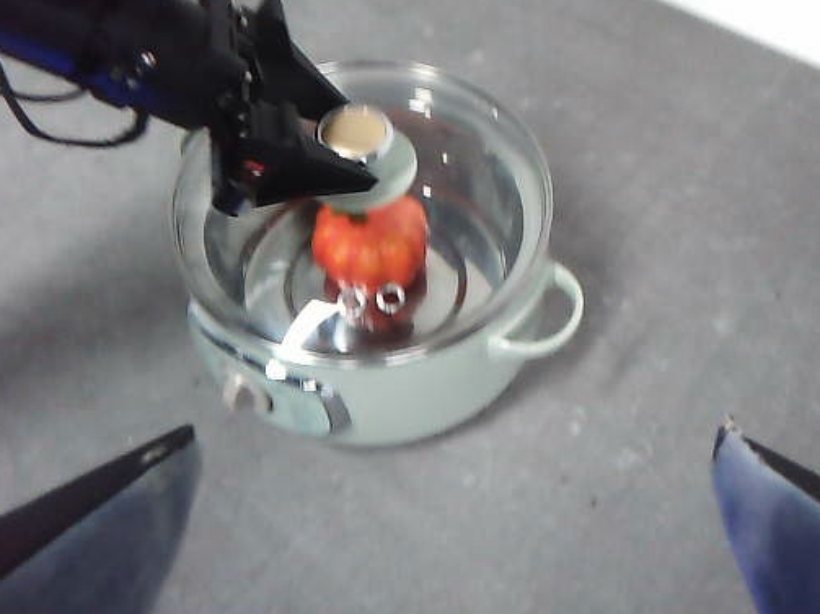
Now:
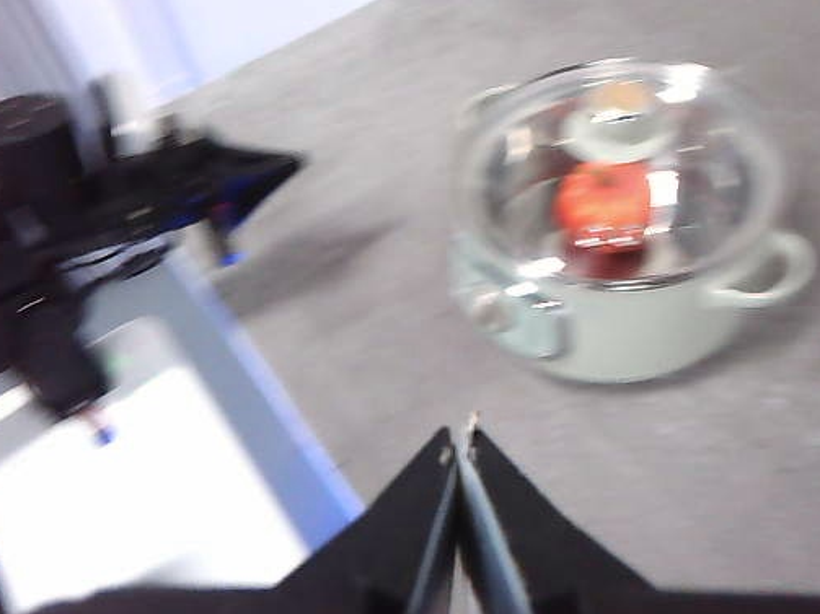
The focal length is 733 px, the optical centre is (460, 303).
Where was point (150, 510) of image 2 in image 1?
out of view
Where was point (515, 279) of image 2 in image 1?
[271, 362]
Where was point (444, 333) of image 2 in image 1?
[203, 410]
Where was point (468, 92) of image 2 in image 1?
hidden
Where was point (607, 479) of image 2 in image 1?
[413, 556]
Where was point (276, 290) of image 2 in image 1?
out of view
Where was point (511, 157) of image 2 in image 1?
hidden
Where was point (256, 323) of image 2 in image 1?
out of view
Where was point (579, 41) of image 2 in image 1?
[319, 29]
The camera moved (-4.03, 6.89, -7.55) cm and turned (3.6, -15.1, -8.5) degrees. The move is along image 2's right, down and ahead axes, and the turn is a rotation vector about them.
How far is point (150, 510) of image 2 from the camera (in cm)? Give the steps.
Same point in image 1: out of view, so can't triangulate
Depth by eye ≈ 56.3 cm
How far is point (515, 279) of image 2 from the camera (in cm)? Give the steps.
Same point in image 1: (271, 362)
Lens distortion: small
Without the rotation = (271, 362) rotated by (-3.6, 15.1, 8.5) degrees = (457, 392)
Disparity in y = 392 - 279 = 113 px
Pixels from centre = 392 - 303 = 89 px
Depth = (focal length * move down - pixels from centre * move ahead) / disparity = (733 * 6.89 - 89 * (-7.55)) / 113 = (5050.37 - (-671.95)) / 113 = 5722.32 / 113 = 50.6 cm
